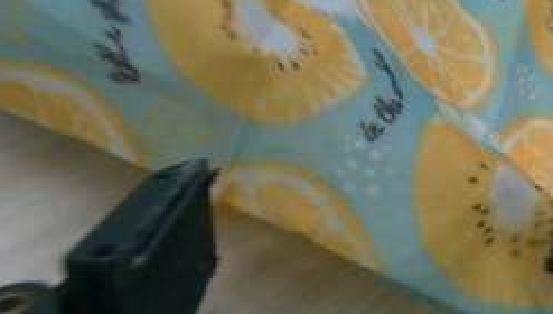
the point at (280, 281) distance from the point at (21, 252) (mm): 66
the point at (462, 294) distance from the point at (157, 68) (mm): 91
the point at (339, 99) distance from the point at (439, 202) (mm): 36
depth offset the point at (21, 252) relative to the point at (439, 202) (mm): 33
the point at (462, 294) depth from viewpoint (mm): 99
the point at (157, 68) depth (mm): 128
depth of the point at (280, 281) (mm): 128
